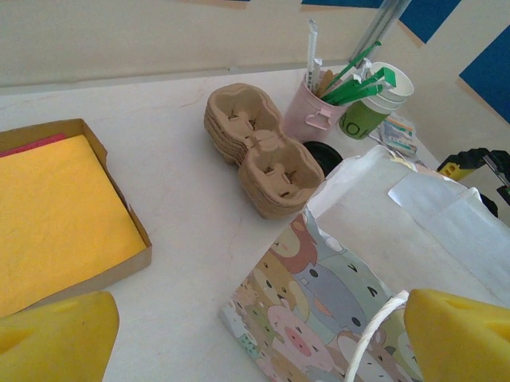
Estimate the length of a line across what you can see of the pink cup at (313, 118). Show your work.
Physical size ≈ 8.3 cm
Edges: (290, 104), (331, 130)
Apparent size = √((331 − 290)² + (130 − 104)²) = 49 px
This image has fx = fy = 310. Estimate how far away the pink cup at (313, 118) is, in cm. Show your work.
Depth = focal length × physical size / apparent size = 310 × 8.3 / 49 = 52.5 cm
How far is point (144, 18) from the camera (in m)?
0.507
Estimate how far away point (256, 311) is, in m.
0.280
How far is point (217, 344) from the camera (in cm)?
36.4
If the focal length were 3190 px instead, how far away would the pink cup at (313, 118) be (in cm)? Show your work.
Depth = focal length × physical size / apparent size = 3190 × 8.3 / 49 = 540.3 cm
